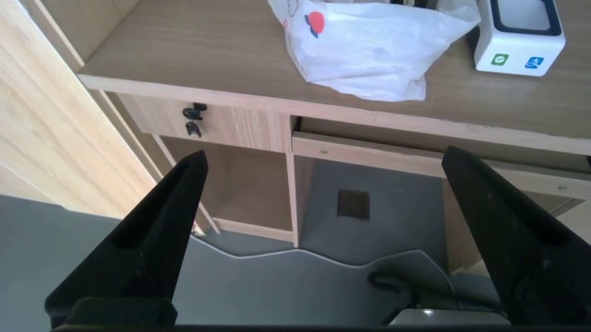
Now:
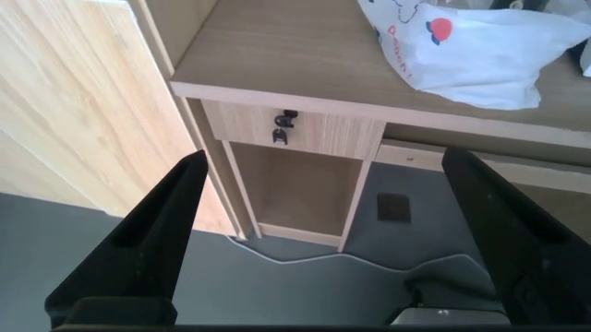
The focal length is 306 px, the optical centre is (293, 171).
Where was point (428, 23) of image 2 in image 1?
[306, 16]
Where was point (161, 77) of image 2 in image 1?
[69, 69]
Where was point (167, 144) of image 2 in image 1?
[98, 137]
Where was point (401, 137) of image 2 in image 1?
[311, 130]
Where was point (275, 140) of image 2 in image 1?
[190, 133]
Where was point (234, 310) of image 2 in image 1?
[187, 304]
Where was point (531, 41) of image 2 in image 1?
[403, 34]
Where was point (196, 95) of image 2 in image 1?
[108, 88]
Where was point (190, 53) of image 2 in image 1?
[104, 47]
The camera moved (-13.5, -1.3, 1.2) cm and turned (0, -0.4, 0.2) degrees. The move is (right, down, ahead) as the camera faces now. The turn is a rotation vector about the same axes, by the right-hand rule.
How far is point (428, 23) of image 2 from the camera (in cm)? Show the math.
Match in image 1: (306, 16)
Lens distortion: small
Without the rotation = (306, 16) rotated by (0, 0.4, -0.2) degrees = (308, 16)
Disparity in x = 308 - 428 = -120 px
Pixels from centre = 308 - 293 = 15 px
Depth = (focal length × move right - pixels from centre × move ahead) / disparity = (306 × (-13.5) - 15 × 1.2) / (-120) = (-4131 - 18) / (-120) = -4149 / (-120) = 34.6 cm
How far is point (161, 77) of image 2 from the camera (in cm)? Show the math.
Match in image 1: (69, 69)
Lens distortion: small
Without the rotation = (69, 69) rotated by (0, 0.4, -0.2) degrees = (72, 70)
Disparity in x = 72 - 161 = -89 px
Pixels from centre = 72 - 293 = -221 px
Depth = (focal length × move right - pixels from centre × move ahead) / disparity = (306 × (-13.5) - (-221) × 1.2) / (-89) = (-4131 - (-265.2)) / (-89) = -3865.8 / (-89) = 43.4 cm
